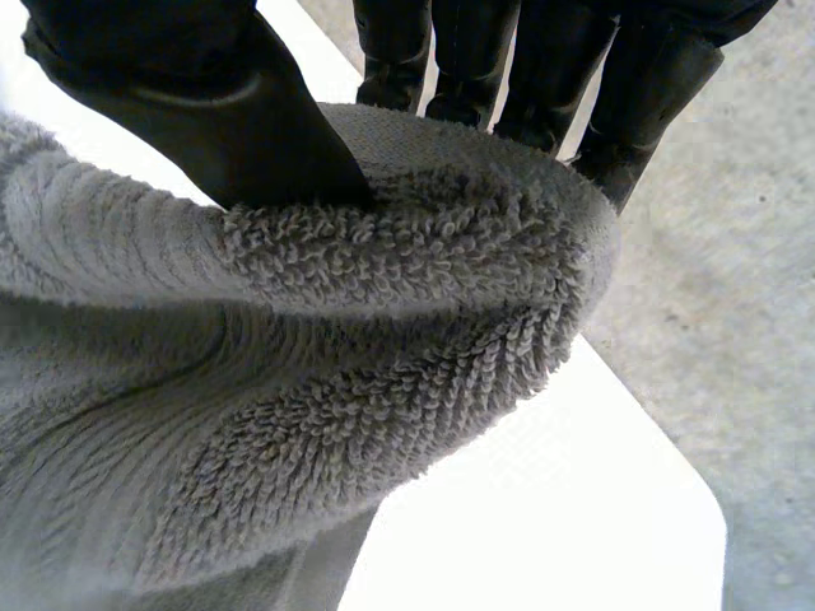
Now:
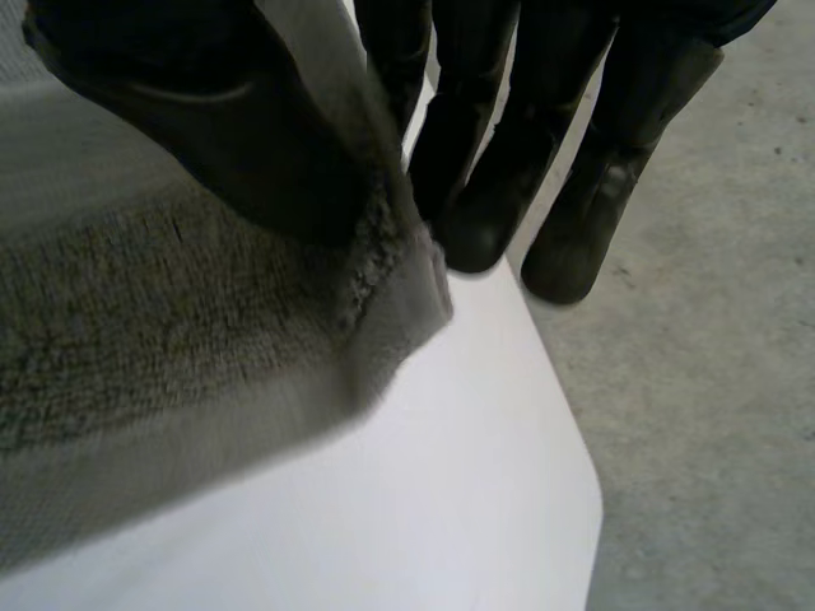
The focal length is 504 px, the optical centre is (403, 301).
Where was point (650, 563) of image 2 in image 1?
[792, 566]
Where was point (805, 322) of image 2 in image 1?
out of view
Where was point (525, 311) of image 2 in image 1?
[603, 365]
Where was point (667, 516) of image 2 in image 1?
[790, 517]
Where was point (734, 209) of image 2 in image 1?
[744, 249]
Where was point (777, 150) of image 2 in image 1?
[762, 199]
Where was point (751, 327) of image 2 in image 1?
[797, 338]
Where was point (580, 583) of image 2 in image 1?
[710, 586]
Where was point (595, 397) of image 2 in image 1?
[686, 424]
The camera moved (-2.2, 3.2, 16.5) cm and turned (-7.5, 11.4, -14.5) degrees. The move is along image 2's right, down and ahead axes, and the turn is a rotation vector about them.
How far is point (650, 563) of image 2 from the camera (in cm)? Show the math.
Match in image 1: (792, 566)
Lens distortion: small
Corrected for the turn = (792, 566) rotated by (7.5, -11.4, 14.5) degrees = (579, 527)
Disparity in x = 579 - 650 = -71 px
Pixels from centre = 579 - 403 = 176 px
Depth = (focal length * move right - pixels from centre * move ahead) / disparity = (504 * (-2.2) - 176 * 16.5) / (-71) = (-1108.8 - 2904) / (-71) = -4012.8 / (-71) = 56.5 cm
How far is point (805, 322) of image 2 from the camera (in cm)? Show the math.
Match in image 1: out of view, so can't triangulate
Estimated depth: about 44.9 cm
